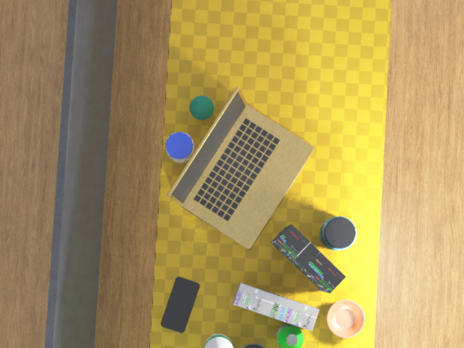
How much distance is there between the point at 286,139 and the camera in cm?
339.6

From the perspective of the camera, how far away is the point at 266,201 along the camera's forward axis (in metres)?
3.383

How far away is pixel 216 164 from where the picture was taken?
11.116 ft

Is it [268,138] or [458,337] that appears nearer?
[268,138]

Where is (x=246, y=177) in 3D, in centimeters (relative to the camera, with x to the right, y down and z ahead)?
(3.8, 0.9, 338.6)

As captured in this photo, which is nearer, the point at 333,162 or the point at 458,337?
the point at 333,162

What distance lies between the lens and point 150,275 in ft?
14.109

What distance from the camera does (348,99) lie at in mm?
3418

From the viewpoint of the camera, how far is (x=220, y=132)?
129.41 inches

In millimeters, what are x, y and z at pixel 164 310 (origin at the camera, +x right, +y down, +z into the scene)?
(-181, 368, 3364)

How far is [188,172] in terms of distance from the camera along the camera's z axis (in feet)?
10.546

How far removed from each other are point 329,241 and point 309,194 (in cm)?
18.1

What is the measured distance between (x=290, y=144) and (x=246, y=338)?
0.536m

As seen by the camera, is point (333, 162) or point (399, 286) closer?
point (333, 162)

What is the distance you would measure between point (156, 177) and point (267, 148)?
1.000 metres

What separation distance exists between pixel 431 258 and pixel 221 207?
1200mm

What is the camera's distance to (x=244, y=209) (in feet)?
11.092
